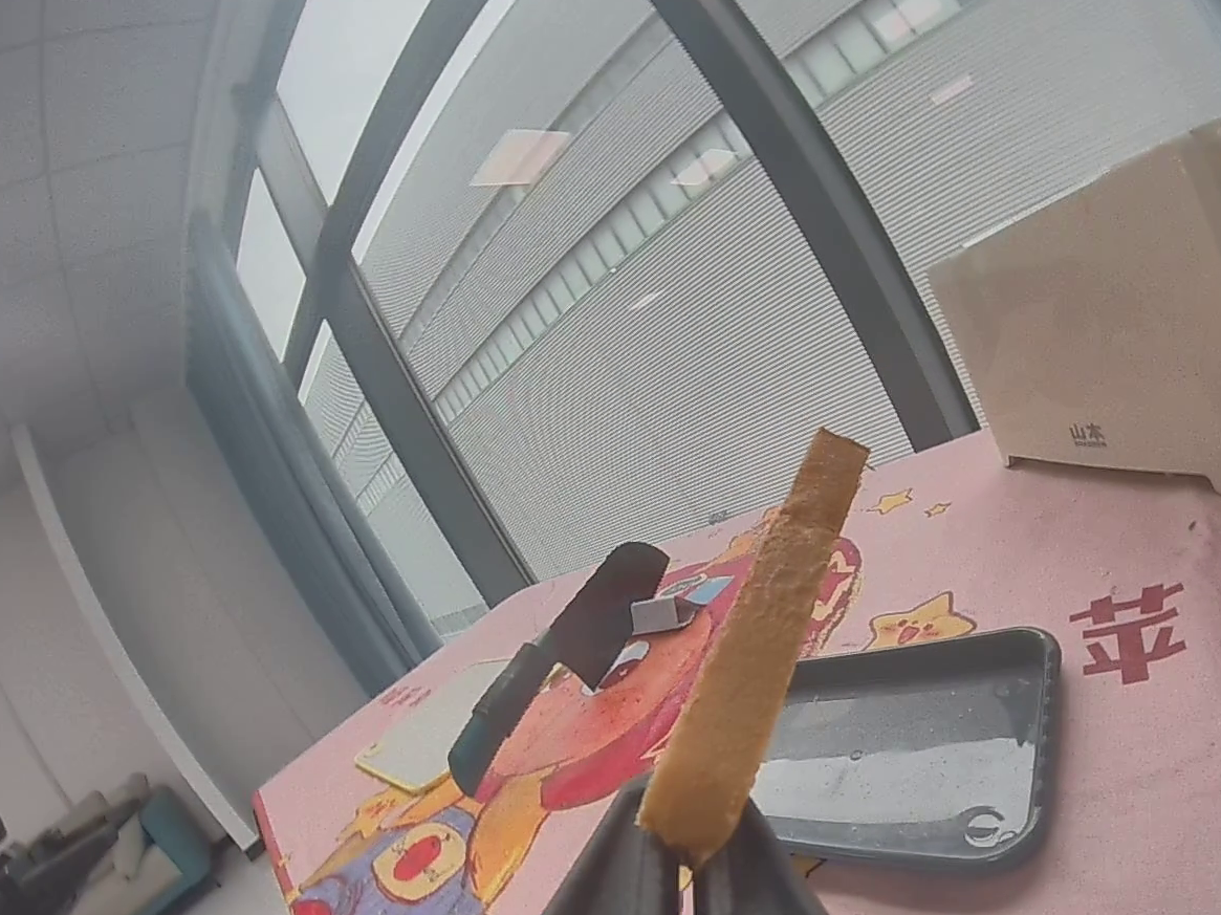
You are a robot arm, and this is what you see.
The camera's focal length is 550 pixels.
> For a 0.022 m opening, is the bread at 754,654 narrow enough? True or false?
True
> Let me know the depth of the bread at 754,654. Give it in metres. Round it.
0.07 m
